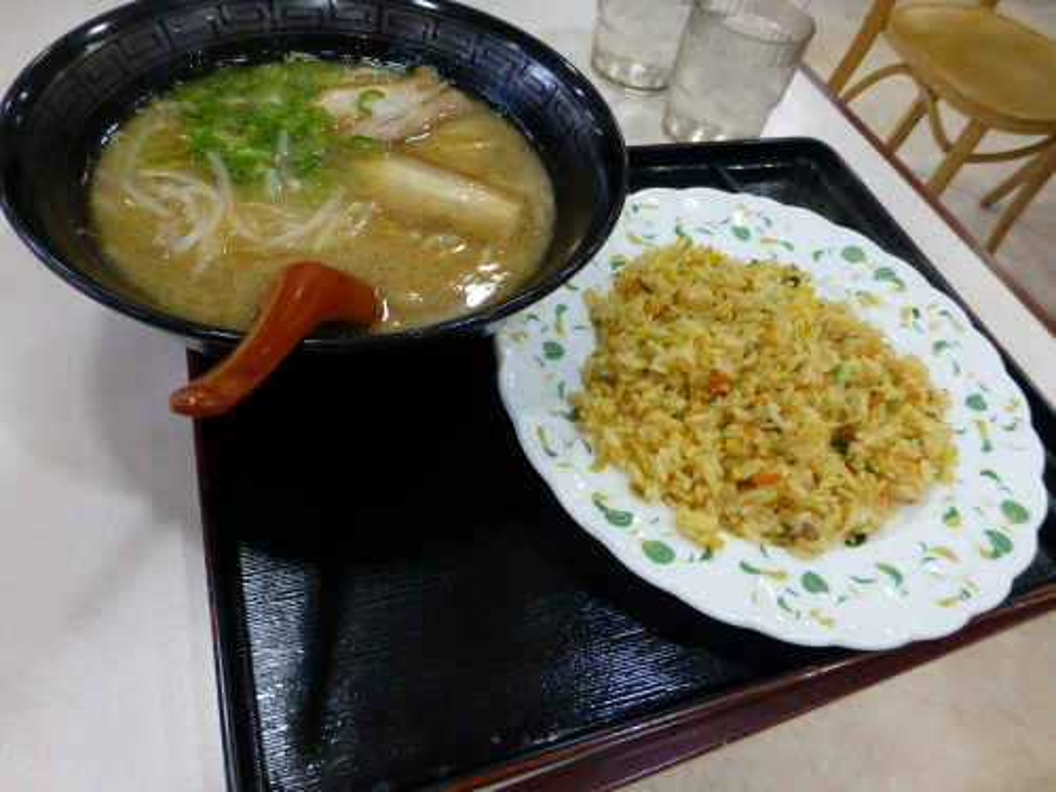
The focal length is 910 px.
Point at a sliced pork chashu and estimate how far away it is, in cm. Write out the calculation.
Location: (393, 106)
Opposite edges: (311, 102), (467, 100)
Size in the image = √((467 − 311)² + (102 − 100)²) = 156 px
Real size ≈ 7.2 cm
Depth = focal length × real size ÷ size in the image = 910 × 7.2 ÷ 156 = 42.0 cm
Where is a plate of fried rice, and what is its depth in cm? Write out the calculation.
Location: (780, 425)
Opposite edges: (539, 303), (1033, 556)
Size in the image = √((1033 − 539)² + (556 − 303)²) = 555 px
Real size ≈ 23.4 cm
Depth = focal length × real size ÷ size in the image = 910 × 23.4 ÷ 555 = 38.4 cm
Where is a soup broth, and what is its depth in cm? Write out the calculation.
Location: (319, 193)
Opposite edges: (91, 189), (552, 201)
Size in the image = √((552 − 91)² + (201 − 189)²) = 461 px
Real size ≈ 19.4 cm
Depth = focal length × real size ÷ size in the image = 910 × 19.4 ÷ 461 = 38.3 cm
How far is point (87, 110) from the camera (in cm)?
35.6
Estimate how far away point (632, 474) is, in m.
0.361
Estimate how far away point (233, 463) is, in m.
0.357
